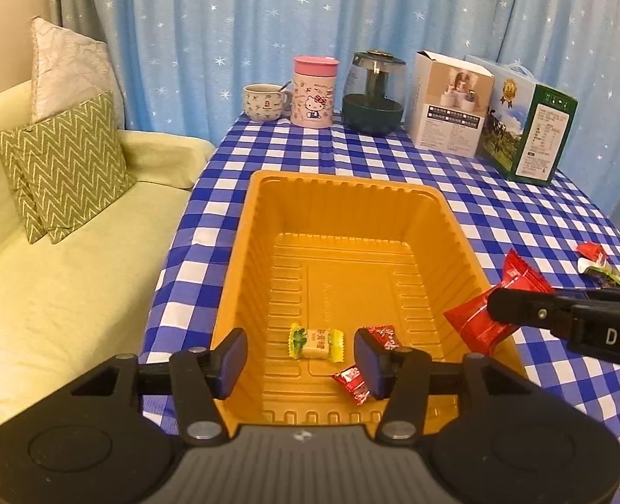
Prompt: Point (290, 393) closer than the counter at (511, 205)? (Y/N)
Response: Y

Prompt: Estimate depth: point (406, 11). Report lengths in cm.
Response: 68.8 cm

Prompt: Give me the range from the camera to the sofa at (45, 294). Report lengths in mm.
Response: 641 mm

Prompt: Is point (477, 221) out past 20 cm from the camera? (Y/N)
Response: Y

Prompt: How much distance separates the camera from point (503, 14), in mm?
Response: 578 mm

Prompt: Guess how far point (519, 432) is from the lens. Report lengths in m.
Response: 0.051 m

